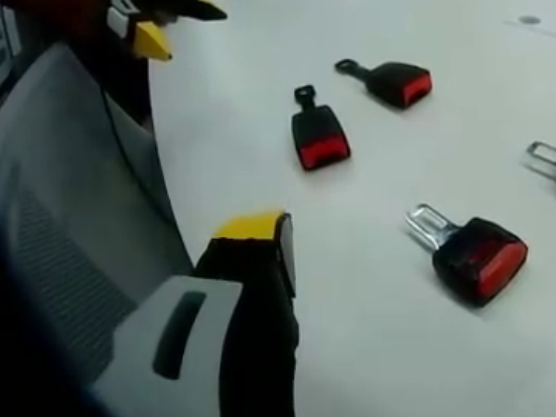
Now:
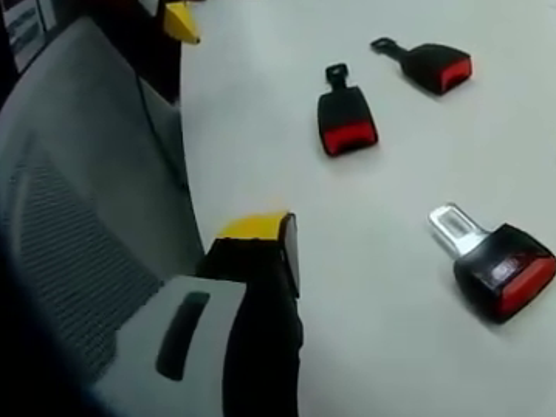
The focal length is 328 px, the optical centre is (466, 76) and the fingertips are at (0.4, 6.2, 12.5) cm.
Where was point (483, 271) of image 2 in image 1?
[460, 260]
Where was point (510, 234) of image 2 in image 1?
[480, 226]
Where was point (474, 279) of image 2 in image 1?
[452, 268]
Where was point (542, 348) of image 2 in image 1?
[520, 325]
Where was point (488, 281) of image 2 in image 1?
[465, 268]
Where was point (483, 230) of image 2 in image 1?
[455, 225]
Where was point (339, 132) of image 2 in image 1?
[315, 148]
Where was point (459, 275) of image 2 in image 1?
[437, 266]
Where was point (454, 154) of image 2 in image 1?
[422, 161]
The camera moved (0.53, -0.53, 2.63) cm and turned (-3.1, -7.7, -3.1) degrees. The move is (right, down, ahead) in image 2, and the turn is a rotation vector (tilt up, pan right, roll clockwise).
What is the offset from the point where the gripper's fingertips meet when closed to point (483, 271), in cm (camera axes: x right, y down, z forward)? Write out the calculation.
Same point in image 1: (460, 260)
Lens distortion: too large to triangulate
Depth ≈ 15.8 cm
Right of the camera ≈ 1.0 cm
Down from the camera ≈ 10.7 cm
From the fingertips = (right, down, depth) − fingertips = (1.0, 10.7, 15.8) − (0.4, 6.2, 12.5) = (0.6, 4.5, 3.3) cm
Between the fingers? no
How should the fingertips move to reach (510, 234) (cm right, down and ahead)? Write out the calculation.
Same point in image 1: (480, 226)
Lens distortion: too large to triangulate
Depth ≈ 17.5 cm
Right of the camera ≈ 2.6 cm
Down from the camera ≈ 9.3 cm
From the fingertips = (right, down, depth) − fingertips = (2.6, 9.3, 17.5) − (0.4, 6.2, 12.5) = (2.2, 3.1, 5.0) cm
Between the fingers? no
